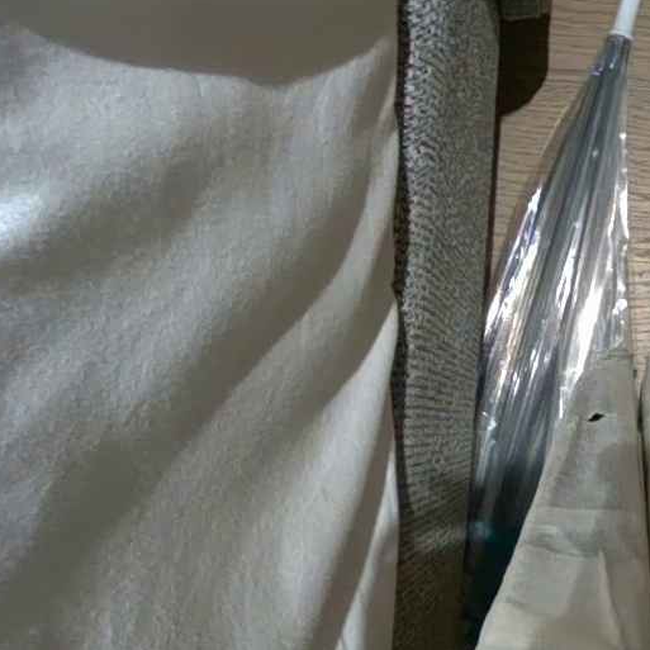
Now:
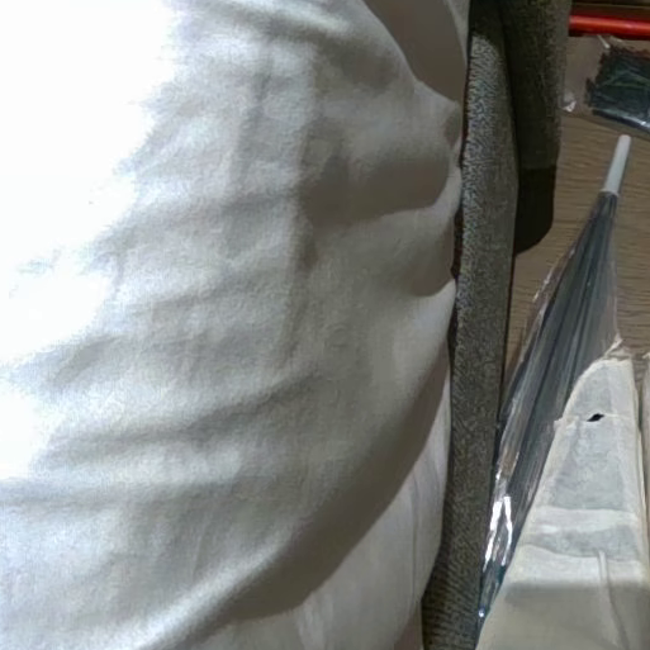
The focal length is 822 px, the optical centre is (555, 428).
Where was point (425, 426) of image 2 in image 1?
[352, 589]
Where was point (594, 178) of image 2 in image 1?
[603, 7]
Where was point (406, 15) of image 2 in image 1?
[239, 9]
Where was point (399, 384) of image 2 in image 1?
[293, 624]
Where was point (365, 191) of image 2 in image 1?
[177, 424]
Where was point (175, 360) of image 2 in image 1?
out of view
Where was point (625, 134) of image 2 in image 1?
out of view
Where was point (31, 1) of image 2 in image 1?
out of view
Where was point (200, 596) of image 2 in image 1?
out of view
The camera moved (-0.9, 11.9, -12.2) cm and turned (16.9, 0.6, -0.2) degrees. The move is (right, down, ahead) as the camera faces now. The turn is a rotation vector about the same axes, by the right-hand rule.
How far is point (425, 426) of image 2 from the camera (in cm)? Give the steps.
In image 1: (352, 589)
Lens distortion: small
Without the rotation = (352, 589) rotated by (-16.9, -0.6, 0.2) degrees = (319, 865)
Disparity in y = 865 - 426 = 439 px
Pixels from centre = 865 - 428 = 437 px
Depth = (focal length * move down - pixels from centre * move ahead) / disparity = (822 * 11.9 - 437 * (-12.2)) / 439 = (9781.8 - (-5331.4)) / 439 = 15113.2 / 439 = 34.4 cm
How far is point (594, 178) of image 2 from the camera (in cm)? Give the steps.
In image 1: (603, 7)
Lens distortion: small
Without the rotation = (603, 7) rotated by (-16.9, -0.6, 0.2) degrees = (591, 280)
Disparity in y = 280 - 178 = 102 px
Pixels from centre = 280 - 428 = -148 px
Depth = (focal length * move down - pixels from centre * move ahead) / disparity = (822 * 11.9 - (-148) * (-12.2)) / 102 = (9781.8 - 1805.6) / 102 = 7976.2 / 102 = 78.2 cm
